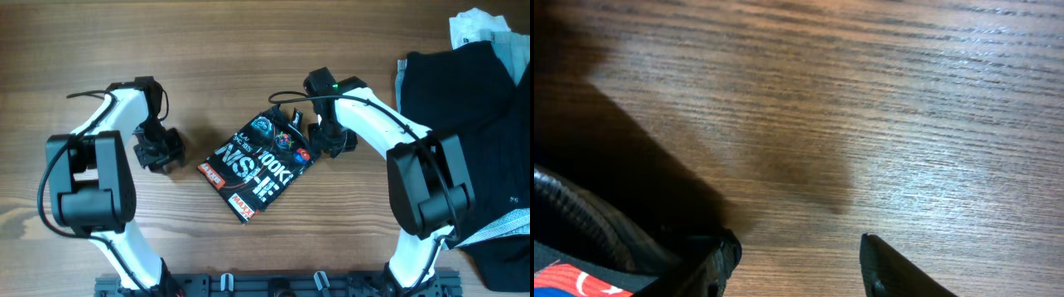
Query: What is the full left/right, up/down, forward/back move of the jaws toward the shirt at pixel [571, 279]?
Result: left 86 mm, then down 17 mm, then back 1 mm
